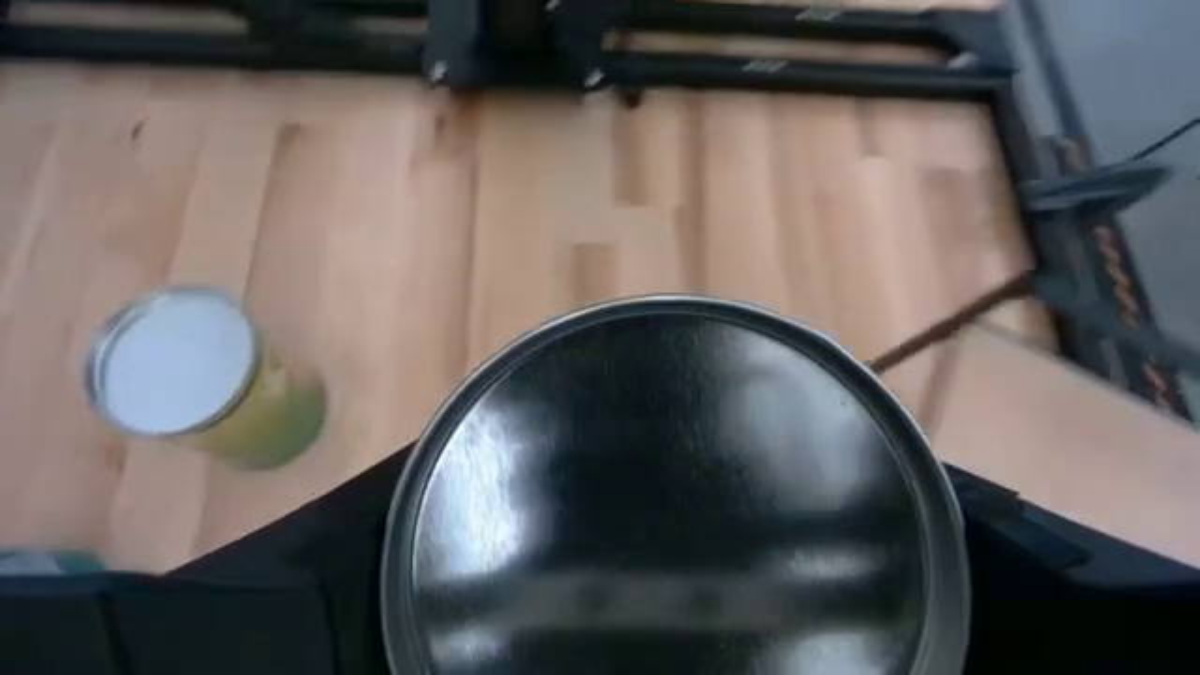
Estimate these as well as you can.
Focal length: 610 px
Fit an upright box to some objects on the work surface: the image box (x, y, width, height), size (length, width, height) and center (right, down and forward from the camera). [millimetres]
yellow green can: [84, 287, 242, 182], [70, 65, 97], [-184, 27, 301] mm

